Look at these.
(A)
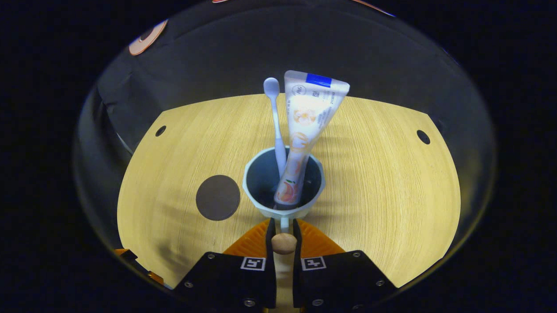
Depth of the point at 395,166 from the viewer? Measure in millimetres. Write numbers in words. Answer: Two hundred fifteen millimetres.
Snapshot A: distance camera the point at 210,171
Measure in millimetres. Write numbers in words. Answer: Two hundred fifty-seven millimetres.
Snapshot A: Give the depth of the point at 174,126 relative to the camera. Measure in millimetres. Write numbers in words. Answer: Three hundred sixty-nine millimetres.
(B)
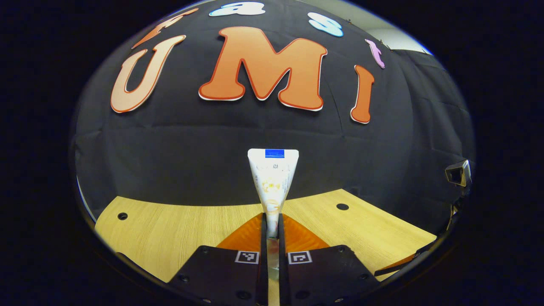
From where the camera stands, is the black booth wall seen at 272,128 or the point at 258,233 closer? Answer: The point at 258,233.
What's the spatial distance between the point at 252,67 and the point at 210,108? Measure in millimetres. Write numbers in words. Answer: One hundred seventy millimetres.
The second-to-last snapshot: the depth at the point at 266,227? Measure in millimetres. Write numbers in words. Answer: One hundred thirteen millimetres.
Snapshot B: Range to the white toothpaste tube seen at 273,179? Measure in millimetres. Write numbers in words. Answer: One hundred twenty millimetres.
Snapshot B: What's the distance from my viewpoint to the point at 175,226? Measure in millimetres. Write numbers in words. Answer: Two hundred eighty-nine millimetres.
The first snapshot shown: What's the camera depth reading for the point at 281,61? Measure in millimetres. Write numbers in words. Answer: Two hundred eighty-three millimetres.
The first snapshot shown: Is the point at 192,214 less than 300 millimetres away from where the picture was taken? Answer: Yes.
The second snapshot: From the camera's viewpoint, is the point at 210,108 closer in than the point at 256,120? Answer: Yes.
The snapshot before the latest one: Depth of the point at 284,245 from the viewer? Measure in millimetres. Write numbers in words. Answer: Ninety millimetres.
